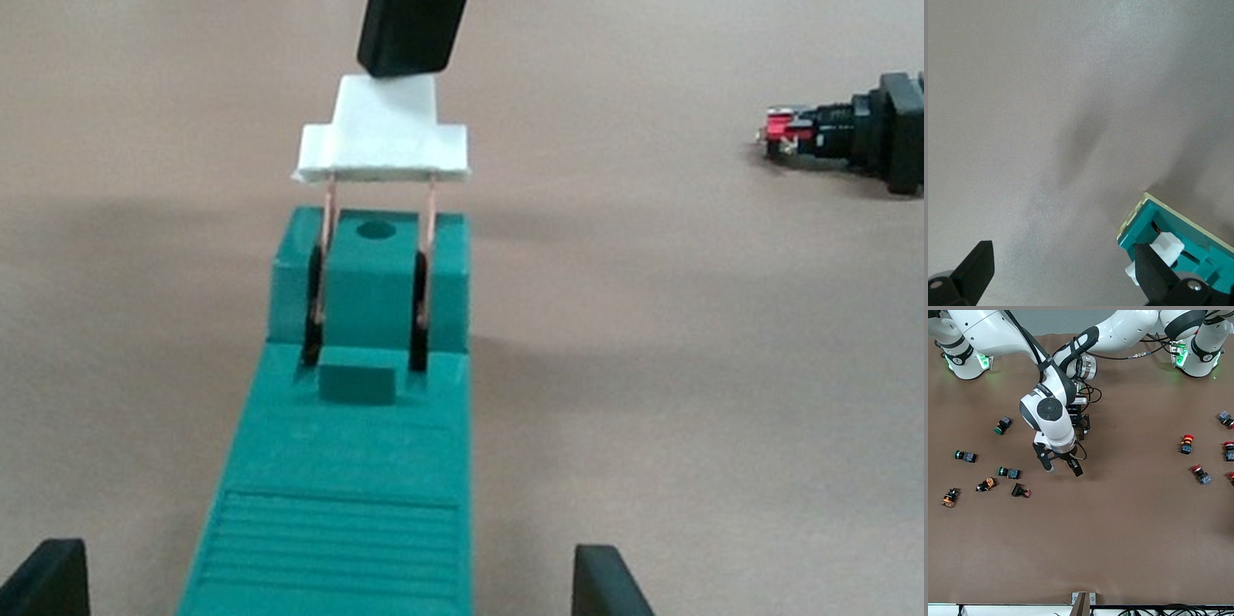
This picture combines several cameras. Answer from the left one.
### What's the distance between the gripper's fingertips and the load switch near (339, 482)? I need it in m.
Distance is 0.037m.

